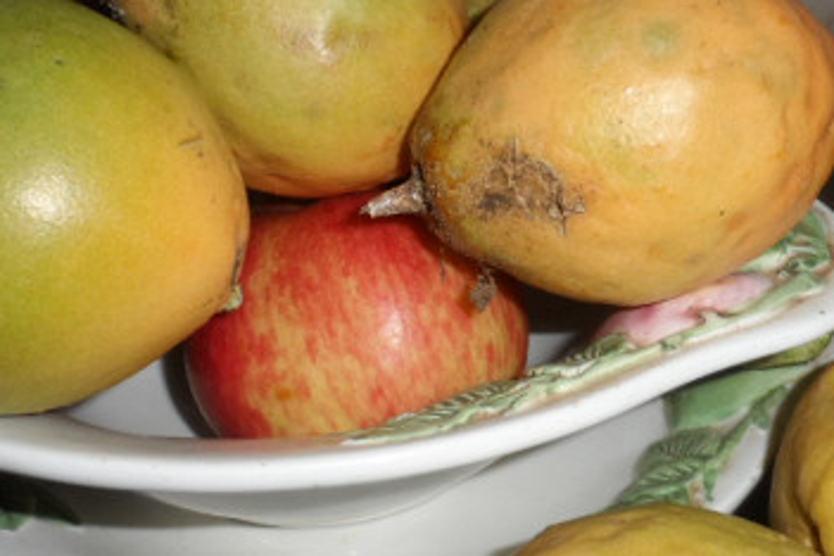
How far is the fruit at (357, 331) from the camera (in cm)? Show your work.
Edge pixels: (187, 340), (530, 340)
True size ≈ 7.7 cm
Apparent size = 530 - 187 = 343 px
Focal length ≈ 1050 px
Distance from the camera = focal length * true size / apparent size = 1050 * 7.7 / 343 = 23.6 cm
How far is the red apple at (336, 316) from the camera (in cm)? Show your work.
Edge pixels: (183, 347), (528, 345)
True size ≈ 7.7 cm
Apparent size = sqrt((528 - 183)^2 + (347 - 345)^2) = 345 px
Distance from the camera = focal length * true size / apparent size = 1050 * 7.7 / 345 = 23.4 cm
